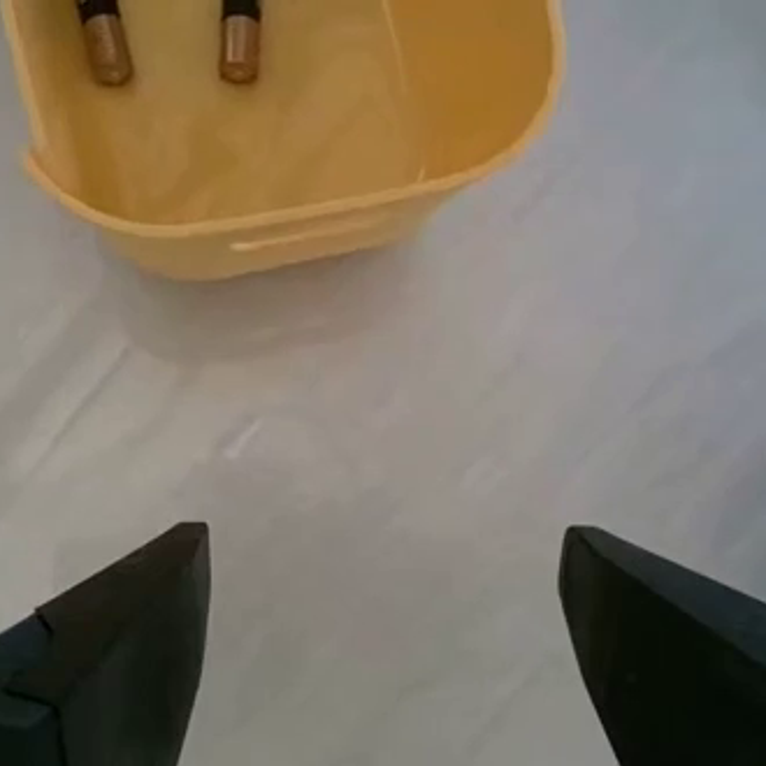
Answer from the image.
### How far is the small battery at (233,33) from the end effector fingertips?
Roughly 14.3 centimeters.

